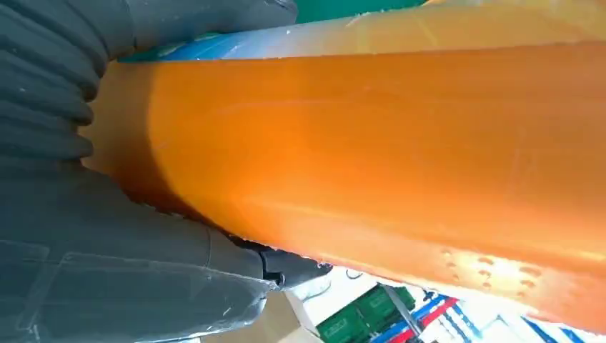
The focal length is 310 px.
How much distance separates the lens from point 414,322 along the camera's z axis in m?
2.036

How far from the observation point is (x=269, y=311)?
0.656 m
